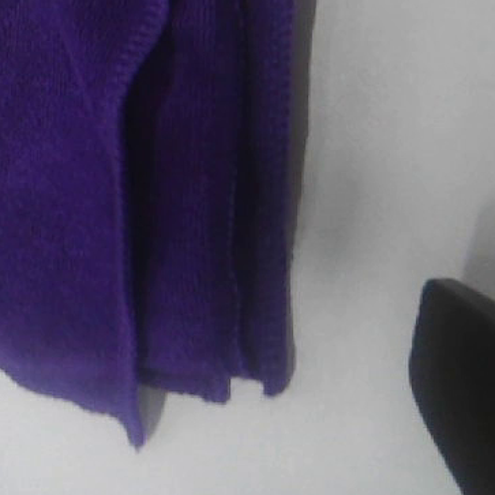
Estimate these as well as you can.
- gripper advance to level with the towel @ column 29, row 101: 7.1cm
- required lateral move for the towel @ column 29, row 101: left
